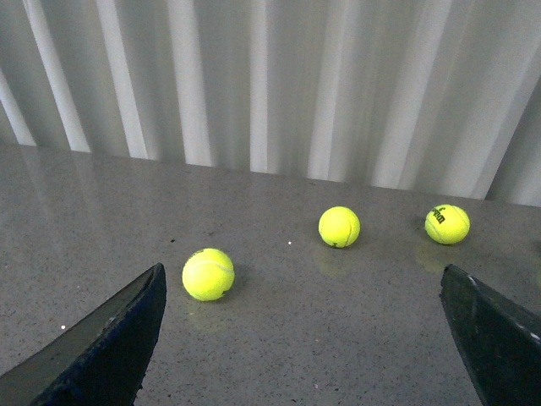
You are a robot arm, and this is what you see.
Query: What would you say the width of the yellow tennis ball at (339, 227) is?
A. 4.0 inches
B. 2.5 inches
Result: B
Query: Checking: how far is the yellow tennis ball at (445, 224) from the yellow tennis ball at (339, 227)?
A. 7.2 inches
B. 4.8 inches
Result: A
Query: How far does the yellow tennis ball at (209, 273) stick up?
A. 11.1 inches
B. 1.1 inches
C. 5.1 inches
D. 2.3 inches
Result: D
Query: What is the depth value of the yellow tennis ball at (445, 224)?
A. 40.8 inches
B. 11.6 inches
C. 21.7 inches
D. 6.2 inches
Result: C
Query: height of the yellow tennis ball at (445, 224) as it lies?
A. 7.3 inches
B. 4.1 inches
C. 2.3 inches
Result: C
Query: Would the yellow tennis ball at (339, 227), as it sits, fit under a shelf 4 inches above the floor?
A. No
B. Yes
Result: B
